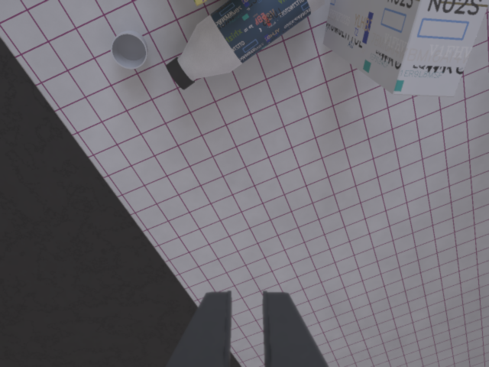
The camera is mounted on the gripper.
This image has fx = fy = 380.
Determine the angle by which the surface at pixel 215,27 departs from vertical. About 47°.
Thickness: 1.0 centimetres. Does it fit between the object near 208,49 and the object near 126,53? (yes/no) Yes.
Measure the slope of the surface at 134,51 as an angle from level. About 0°.
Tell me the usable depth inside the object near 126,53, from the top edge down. About 2.1 centimetres.
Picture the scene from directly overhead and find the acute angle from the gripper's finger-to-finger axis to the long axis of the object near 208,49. About 34°.
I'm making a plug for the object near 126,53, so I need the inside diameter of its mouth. About 3.2 centimetres.
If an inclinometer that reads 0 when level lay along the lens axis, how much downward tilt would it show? About 57°.
